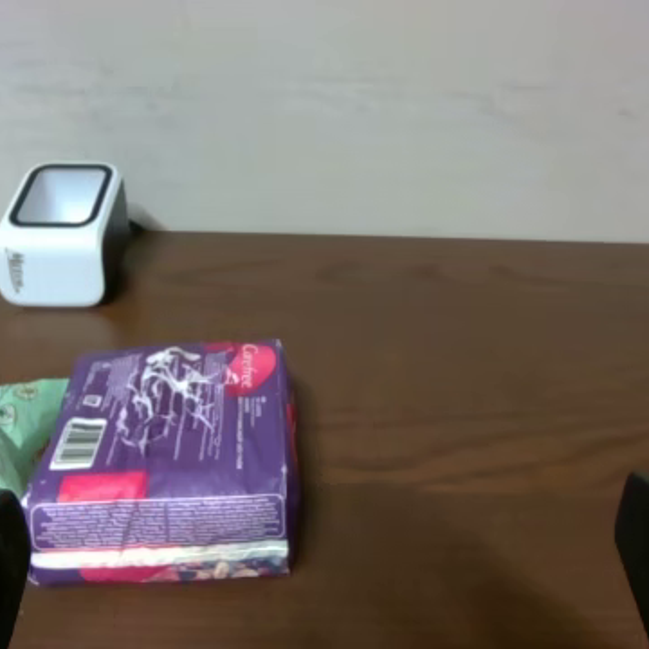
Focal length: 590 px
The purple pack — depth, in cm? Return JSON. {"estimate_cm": 24.3}
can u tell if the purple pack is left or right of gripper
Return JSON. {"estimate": "left"}
